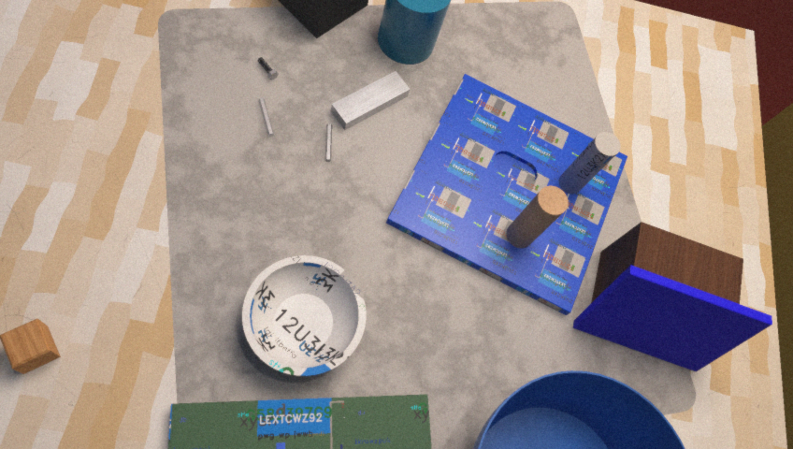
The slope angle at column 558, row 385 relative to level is 79°.
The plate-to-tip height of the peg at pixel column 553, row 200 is 68 mm.
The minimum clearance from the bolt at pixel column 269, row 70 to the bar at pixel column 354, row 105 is 53 mm.
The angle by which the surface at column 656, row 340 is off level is 78°.
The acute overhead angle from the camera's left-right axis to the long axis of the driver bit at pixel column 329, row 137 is 90°.
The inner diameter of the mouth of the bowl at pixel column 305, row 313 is 73 mm.
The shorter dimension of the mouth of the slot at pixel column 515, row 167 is 21 mm.
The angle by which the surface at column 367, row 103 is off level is 0°.
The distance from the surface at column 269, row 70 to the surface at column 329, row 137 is 76 mm.
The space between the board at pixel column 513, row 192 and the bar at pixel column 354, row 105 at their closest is 34 mm.
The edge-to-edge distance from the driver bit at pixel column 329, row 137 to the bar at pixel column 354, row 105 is 7 mm.
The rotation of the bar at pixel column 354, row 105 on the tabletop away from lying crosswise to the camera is 36°.
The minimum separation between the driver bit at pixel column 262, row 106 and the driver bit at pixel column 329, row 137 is 41 mm.
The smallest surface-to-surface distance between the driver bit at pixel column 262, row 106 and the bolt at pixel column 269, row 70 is 19 mm.
